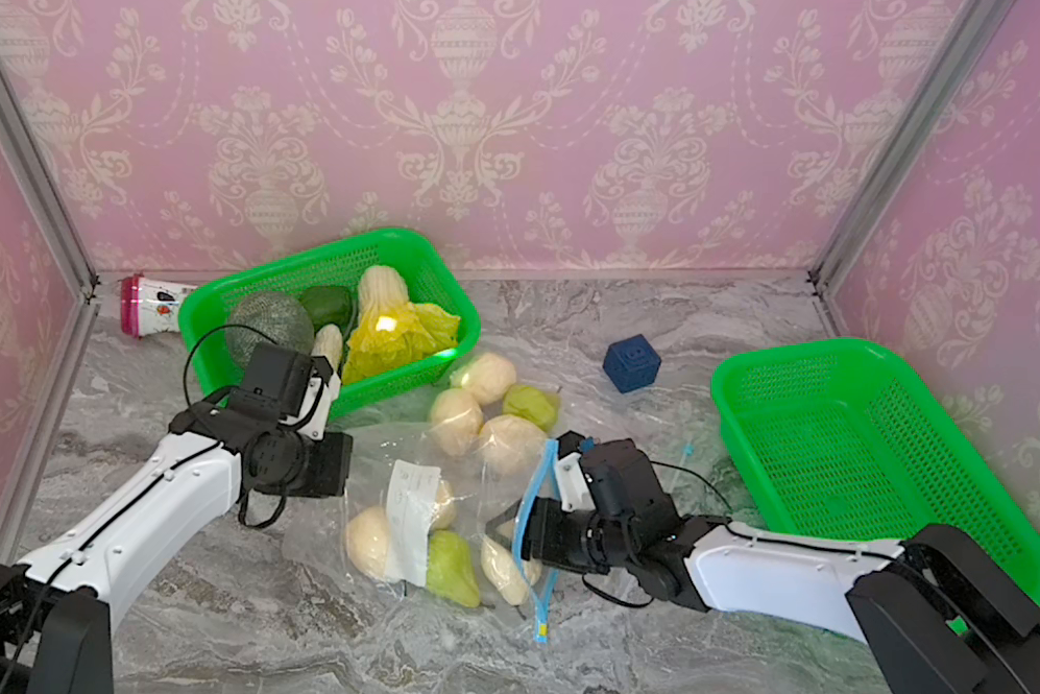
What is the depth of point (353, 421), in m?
1.049
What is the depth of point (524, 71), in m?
0.982
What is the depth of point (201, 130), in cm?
105.7
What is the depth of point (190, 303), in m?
1.071
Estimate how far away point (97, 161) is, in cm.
109.5
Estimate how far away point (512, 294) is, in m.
1.206
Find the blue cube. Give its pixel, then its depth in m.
(632, 363), 1.057 m
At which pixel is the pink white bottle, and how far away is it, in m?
(147, 306), 1.094 m
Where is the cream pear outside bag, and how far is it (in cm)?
(488, 376), 103.3 cm
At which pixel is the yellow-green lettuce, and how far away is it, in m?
(385, 339), 1.015 m
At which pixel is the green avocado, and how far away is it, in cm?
(324, 304), 111.6 cm
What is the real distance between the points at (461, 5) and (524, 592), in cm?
68.2
